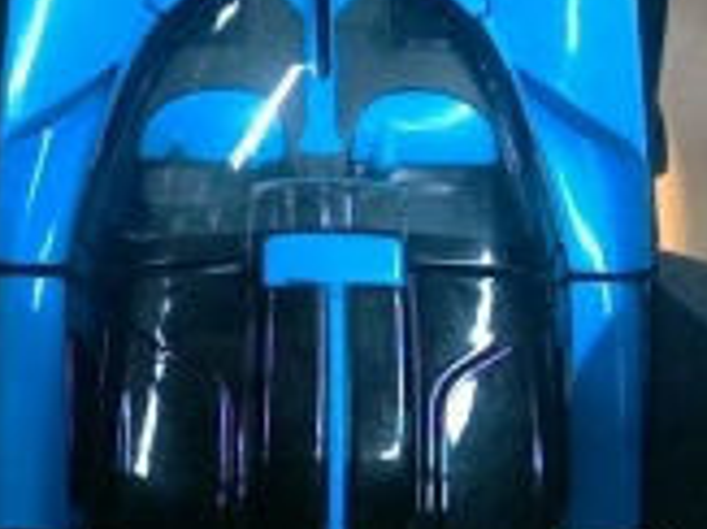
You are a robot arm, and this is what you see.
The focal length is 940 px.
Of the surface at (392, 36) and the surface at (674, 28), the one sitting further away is the surface at (674, 28).
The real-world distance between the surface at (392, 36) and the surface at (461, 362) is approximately 2.8 cm.
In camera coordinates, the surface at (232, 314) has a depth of 7.5 cm.
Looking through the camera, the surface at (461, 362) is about 7.9 cm away.
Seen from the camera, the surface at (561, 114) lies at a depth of 8.6 cm.
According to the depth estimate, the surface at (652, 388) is 8.8 cm from the camera.
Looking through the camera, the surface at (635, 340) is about 8.7 cm away.
